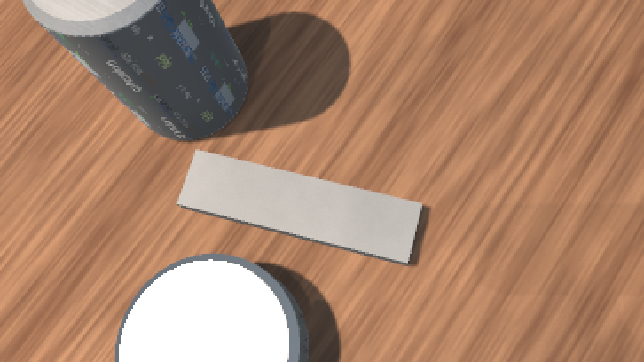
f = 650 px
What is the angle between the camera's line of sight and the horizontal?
About 71°.
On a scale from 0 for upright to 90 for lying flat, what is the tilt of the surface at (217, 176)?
About 90°.
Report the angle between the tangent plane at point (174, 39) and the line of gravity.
About 0°.
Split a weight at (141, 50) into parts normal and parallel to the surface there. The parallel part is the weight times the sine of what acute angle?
About 90°.
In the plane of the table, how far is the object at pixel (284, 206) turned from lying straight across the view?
About 16°.
